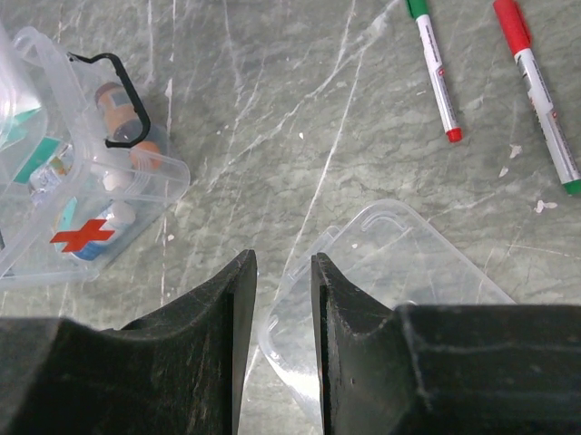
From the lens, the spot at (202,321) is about 3.0 inches away.
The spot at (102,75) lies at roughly 13.9 inches from the camera.
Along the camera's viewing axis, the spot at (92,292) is 17.0 inches out.
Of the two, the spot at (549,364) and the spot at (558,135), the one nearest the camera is the spot at (549,364).
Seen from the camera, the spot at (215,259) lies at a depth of 13.7 inches.
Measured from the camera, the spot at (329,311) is 3.3 inches away.
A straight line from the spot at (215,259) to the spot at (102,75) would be 8.5 inches long.
